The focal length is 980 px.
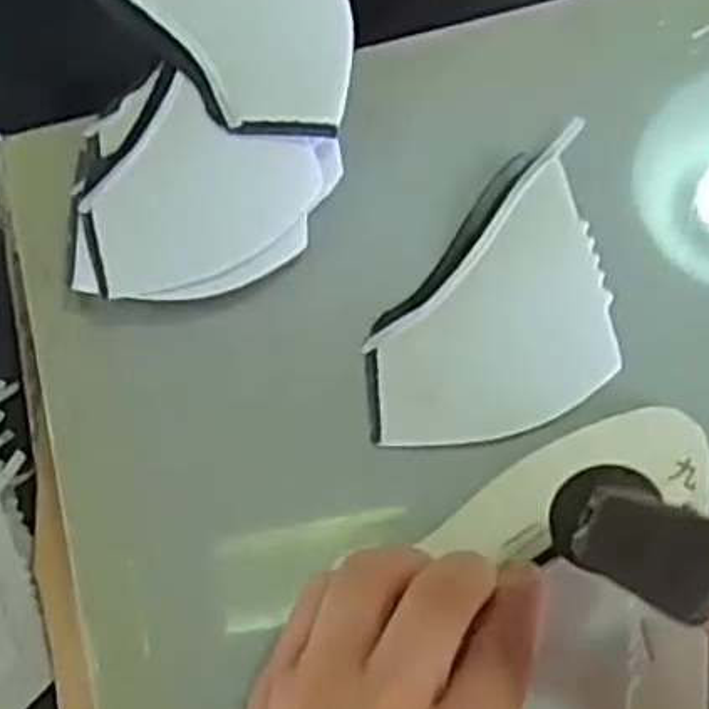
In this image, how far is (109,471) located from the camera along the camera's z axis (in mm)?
320

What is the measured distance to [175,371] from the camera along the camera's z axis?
1.073 ft

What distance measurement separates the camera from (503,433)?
0.317m

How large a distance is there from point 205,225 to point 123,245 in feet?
0.089

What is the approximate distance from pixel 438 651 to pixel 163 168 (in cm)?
17.7

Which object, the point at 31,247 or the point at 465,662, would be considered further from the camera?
the point at 31,247

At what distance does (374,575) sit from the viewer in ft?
0.876

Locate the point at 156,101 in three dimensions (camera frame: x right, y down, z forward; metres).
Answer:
(-0.065, -0.080, 0.334)

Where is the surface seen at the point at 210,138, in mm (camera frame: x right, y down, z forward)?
(-47, -67, 328)

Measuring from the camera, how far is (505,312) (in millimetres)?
324

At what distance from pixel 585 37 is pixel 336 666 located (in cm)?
21.4

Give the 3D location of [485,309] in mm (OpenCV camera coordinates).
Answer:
(41, -13, 325)

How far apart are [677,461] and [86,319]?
0.642 feet

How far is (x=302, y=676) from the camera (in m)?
0.257

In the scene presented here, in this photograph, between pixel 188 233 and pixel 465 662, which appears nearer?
pixel 465 662

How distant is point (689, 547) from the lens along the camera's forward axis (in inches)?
7.89

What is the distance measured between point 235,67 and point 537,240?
0.110 metres

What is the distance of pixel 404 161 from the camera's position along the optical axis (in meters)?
0.338

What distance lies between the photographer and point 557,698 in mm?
295
